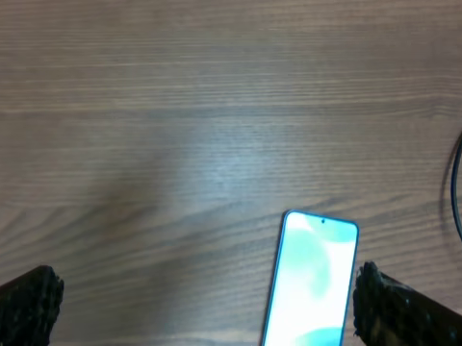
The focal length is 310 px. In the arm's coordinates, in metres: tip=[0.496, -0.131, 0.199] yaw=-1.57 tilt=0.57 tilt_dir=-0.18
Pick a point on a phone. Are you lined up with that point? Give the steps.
Phone: at (319, 239)
Spot straight below the gripper: (185, 230)
Gap right in the picture ≈ 0.127 m
Gap up in the picture ≈ -0.008 m
Picture right, in the arm's axes = (cos(yaw), sin(yaw)) = (cos(-1.57), sin(-1.57)) = (0.001, -1.000)
Picture up, in the arm's axes = (-sin(yaw), cos(yaw)) = (1.000, 0.001)
Move = gap right × picture right + gap up × picture up = 0.127 × (0.001, -1.000) + (-0.008) × (1.000, 0.001) = (-0.008, -0.127) m
New position = tip + move = (0.496, -0.131) + (-0.008, -0.127) = (0.488, -0.258) m
Distance to move = √((-0.008)² + (-0.127)²) = 0.127 m
Lined up (within 0.02 m)? 0.127 ≥ 0.02, so no
